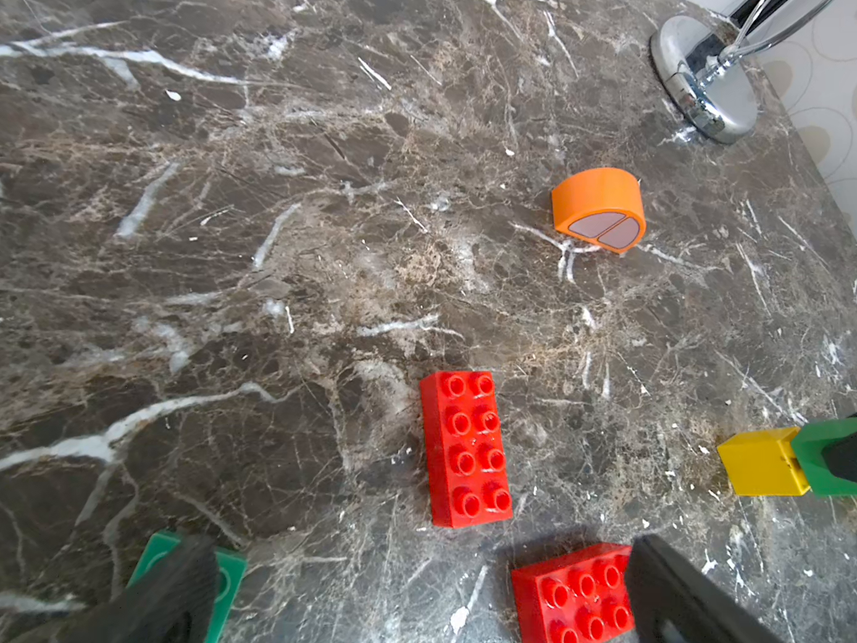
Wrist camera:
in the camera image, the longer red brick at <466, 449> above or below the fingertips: Above.
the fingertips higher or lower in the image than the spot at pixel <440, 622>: Higher.
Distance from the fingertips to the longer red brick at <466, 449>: 3.8 inches.
